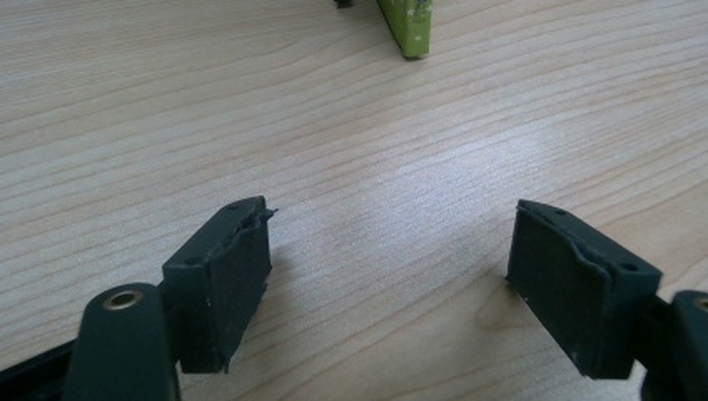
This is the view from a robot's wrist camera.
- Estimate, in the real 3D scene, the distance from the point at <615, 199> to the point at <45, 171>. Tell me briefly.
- About 7.3 inches apart.
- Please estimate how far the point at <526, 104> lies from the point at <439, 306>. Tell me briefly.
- Just about 3.5 inches.
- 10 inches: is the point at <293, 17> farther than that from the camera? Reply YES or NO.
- NO.
